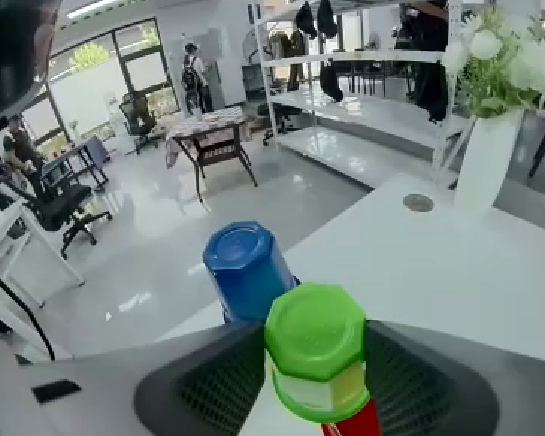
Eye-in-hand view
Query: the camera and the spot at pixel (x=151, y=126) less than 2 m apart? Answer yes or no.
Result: no
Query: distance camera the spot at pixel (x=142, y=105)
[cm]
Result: 414.6 cm or so.
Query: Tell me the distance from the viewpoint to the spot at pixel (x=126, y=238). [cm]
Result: Around 198.4 cm.
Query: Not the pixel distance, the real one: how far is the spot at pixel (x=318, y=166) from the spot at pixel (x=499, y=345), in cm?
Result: About 224.1 cm apart.
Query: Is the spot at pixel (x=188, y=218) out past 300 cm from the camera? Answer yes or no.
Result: no
